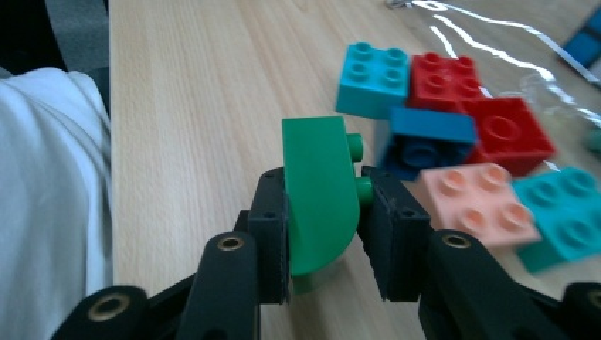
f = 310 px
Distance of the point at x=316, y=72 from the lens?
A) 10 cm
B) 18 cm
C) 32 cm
B)
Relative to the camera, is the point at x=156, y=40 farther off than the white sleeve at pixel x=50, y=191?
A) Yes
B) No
A)
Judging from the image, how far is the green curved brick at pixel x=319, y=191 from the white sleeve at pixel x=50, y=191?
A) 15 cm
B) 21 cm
A)
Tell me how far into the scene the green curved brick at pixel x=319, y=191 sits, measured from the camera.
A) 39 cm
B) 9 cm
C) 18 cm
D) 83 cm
B)
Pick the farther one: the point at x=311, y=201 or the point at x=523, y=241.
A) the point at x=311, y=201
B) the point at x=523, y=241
B)
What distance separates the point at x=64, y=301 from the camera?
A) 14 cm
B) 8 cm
A)
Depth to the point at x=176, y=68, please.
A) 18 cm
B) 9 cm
A)
